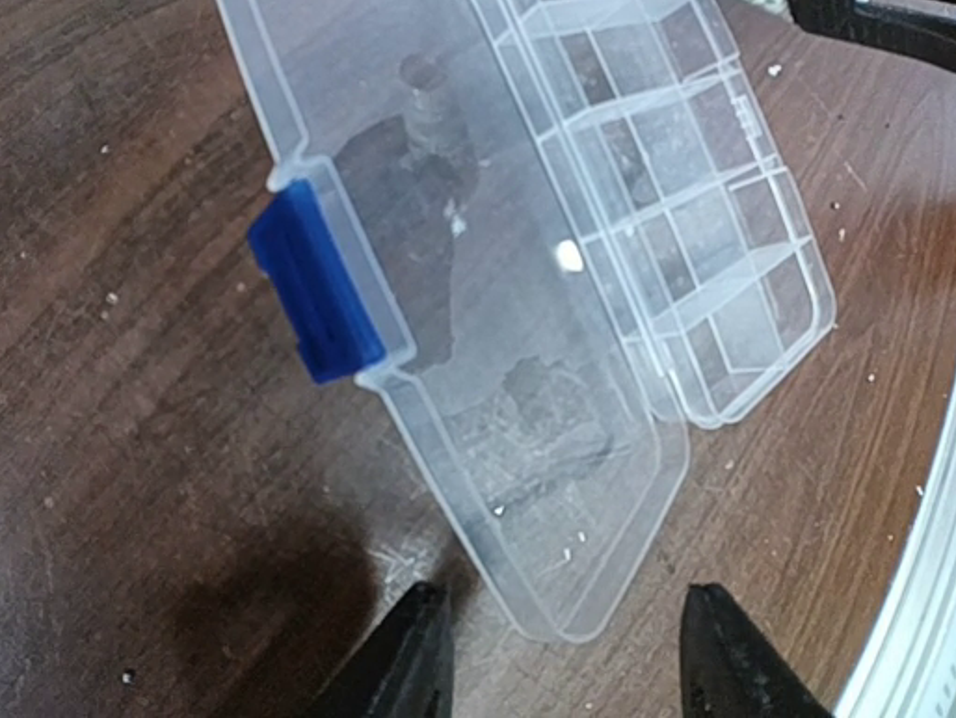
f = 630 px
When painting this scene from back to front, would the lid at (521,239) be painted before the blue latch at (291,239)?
yes

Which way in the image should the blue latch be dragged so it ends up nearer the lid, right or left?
right

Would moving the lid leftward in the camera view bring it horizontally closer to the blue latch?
yes

